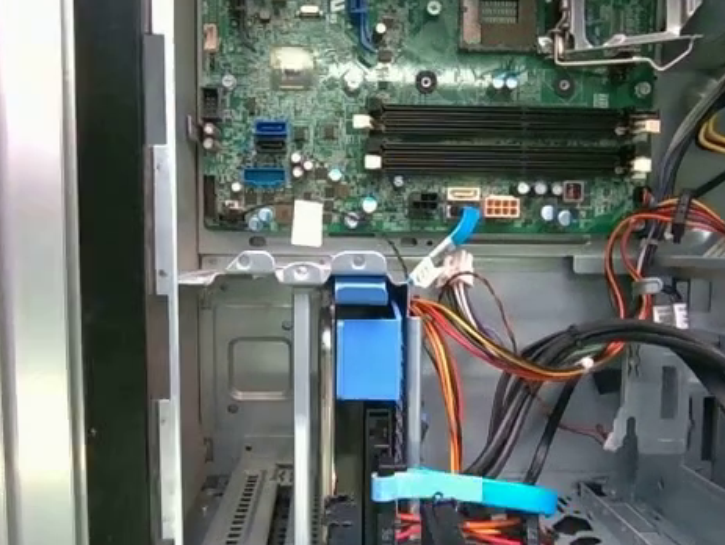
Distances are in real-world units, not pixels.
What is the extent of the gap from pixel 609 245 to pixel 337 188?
15.5cm

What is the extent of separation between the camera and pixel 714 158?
1.234 feet

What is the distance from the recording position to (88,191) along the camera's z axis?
7.23 inches

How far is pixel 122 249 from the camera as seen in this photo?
0.185 m

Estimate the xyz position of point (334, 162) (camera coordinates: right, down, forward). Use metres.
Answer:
(-0.016, -0.061, 0.350)

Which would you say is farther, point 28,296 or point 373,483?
point 28,296

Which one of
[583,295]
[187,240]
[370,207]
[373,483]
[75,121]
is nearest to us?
[75,121]

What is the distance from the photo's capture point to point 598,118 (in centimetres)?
35.5

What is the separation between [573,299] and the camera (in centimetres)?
37.4

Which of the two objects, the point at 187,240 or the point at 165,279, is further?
the point at 187,240

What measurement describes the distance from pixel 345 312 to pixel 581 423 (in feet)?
0.777

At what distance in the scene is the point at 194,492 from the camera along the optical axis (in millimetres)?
319

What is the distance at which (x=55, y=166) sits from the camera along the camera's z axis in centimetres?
36.0

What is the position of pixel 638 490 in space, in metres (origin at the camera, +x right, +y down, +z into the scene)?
(0.166, 0.132, 0.369)

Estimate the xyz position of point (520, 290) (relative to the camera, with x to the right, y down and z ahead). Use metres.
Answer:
(0.094, 0.011, 0.372)

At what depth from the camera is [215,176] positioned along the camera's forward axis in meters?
0.343

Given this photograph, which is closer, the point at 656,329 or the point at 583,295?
the point at 656,329

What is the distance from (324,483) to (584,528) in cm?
18.9

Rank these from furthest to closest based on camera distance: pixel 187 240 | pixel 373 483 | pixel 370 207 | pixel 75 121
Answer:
pixel 370 207 > pixel 187 240 > pixel 373 483 > pixel 75 121

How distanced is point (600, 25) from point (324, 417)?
279 millimetres

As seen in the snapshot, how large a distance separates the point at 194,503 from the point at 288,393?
0.280 ft

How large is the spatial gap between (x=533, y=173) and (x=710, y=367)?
0.138 m

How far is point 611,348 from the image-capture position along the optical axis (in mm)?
327
